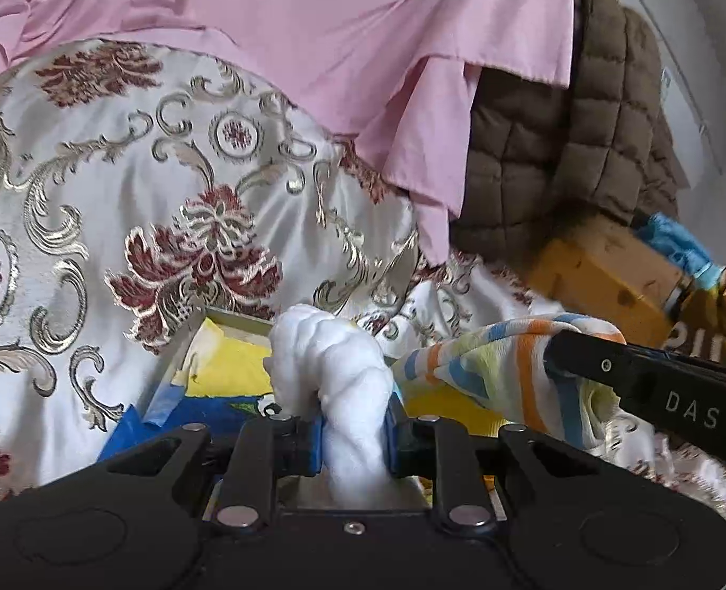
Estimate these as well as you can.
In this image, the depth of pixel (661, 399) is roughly four inches.
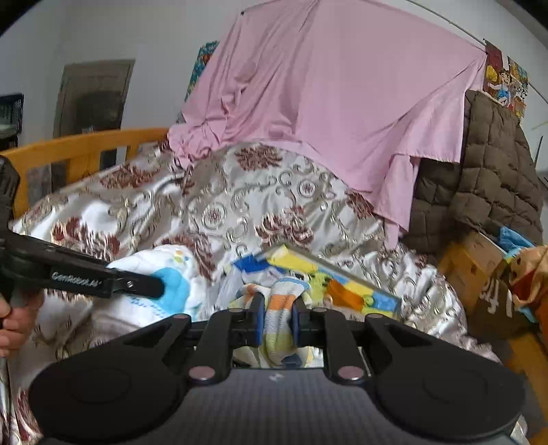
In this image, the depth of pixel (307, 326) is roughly four inches.
